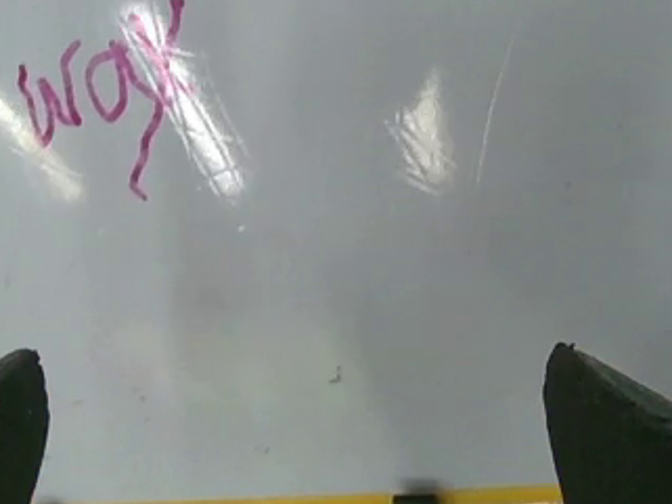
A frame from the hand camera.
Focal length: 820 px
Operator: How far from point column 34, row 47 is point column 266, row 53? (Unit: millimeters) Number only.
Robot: 66
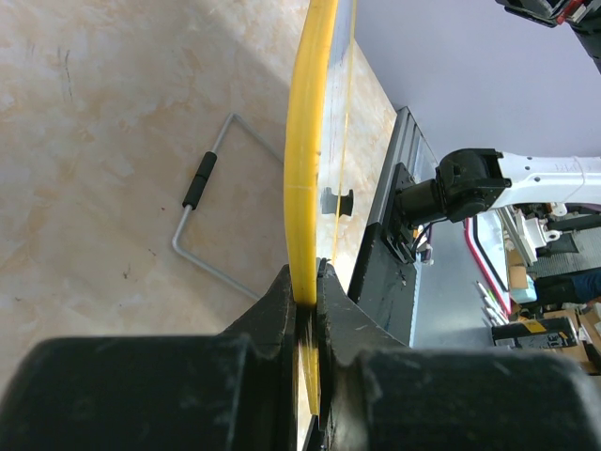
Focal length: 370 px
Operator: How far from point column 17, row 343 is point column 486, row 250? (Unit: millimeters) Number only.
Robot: 1025
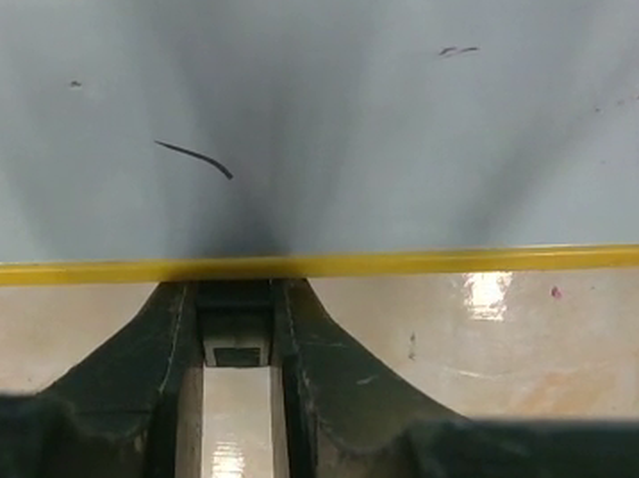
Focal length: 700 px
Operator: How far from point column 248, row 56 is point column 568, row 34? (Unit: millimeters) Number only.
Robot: 61
